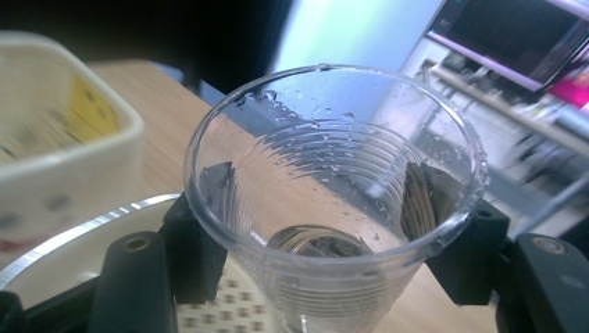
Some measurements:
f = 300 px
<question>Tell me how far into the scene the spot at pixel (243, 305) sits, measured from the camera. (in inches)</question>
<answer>Maybe 7.9 in.</answer>
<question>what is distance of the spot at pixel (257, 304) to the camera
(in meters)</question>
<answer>About 0.203 m.</answer>
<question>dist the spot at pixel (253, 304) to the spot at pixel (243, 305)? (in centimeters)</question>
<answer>Close to 0.7 cm.</answer>
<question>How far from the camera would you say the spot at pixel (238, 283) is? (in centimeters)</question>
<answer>Approximately 20.9 cm.</answer>
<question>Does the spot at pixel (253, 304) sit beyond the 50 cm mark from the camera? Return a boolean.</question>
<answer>false</answer>
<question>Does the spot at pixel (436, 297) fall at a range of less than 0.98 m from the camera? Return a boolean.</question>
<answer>true</answer>
